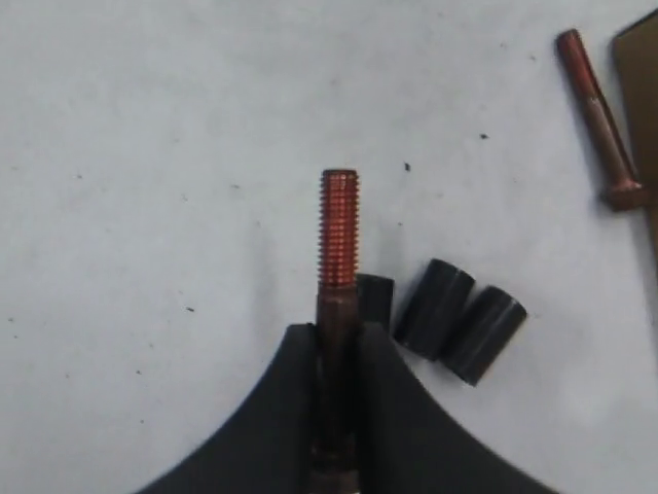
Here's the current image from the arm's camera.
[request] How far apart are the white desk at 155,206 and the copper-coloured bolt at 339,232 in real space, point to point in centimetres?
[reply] 9.5
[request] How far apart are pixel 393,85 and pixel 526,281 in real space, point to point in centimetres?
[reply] 9.4
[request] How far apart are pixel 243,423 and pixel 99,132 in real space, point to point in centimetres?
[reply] 13.4
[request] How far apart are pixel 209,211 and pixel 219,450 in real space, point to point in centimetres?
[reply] 11.8
